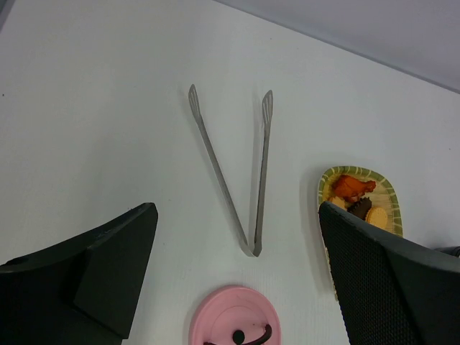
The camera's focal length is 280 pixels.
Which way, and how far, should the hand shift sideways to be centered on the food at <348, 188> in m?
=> 0.185 m right
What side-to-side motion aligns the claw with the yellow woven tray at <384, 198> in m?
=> 0.266 m right
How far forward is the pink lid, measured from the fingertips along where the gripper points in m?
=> 0.012 m
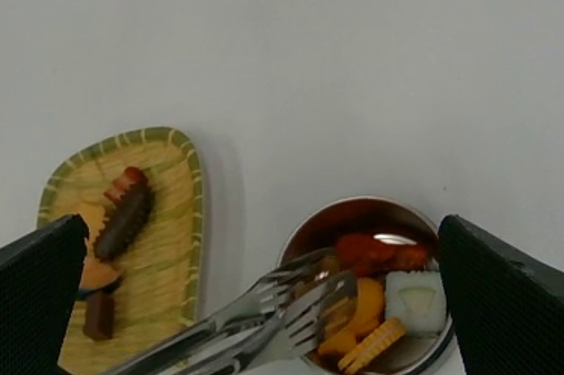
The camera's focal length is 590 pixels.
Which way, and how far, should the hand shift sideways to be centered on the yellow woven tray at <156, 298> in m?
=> 0.088 m left
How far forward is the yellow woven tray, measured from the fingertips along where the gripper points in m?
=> 0.127 m
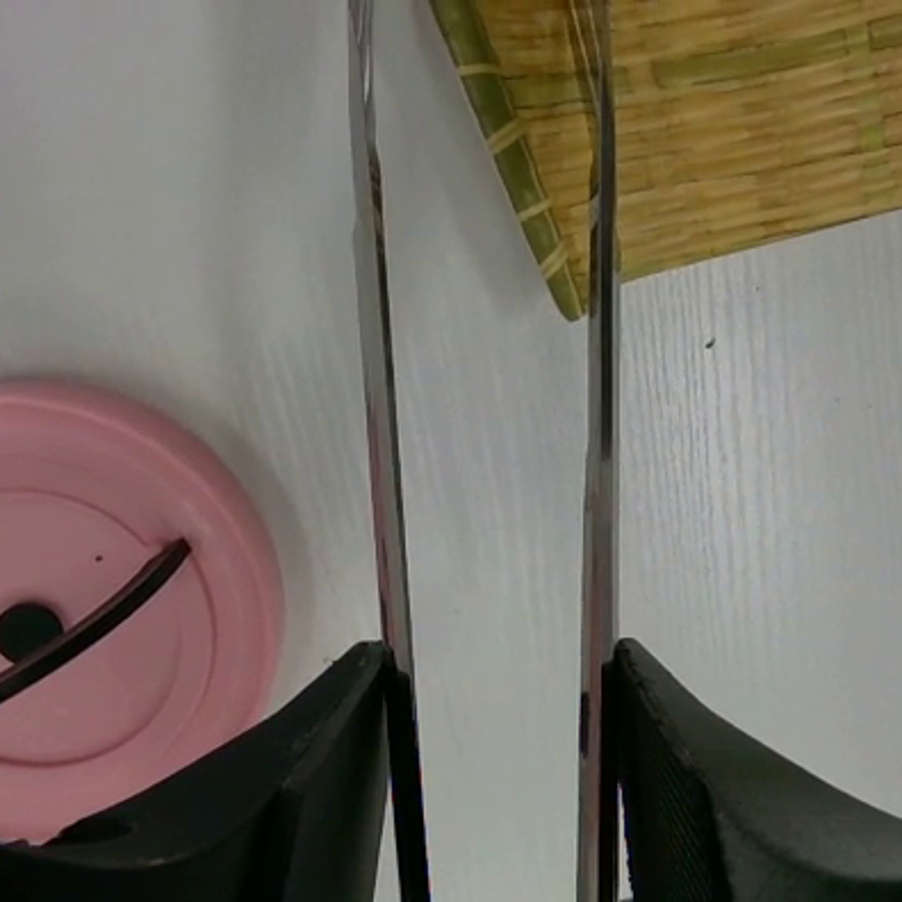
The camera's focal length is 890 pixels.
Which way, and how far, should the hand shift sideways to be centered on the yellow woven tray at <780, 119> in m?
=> 0.066 m right
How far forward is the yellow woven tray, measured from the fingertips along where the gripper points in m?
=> 0.130 m
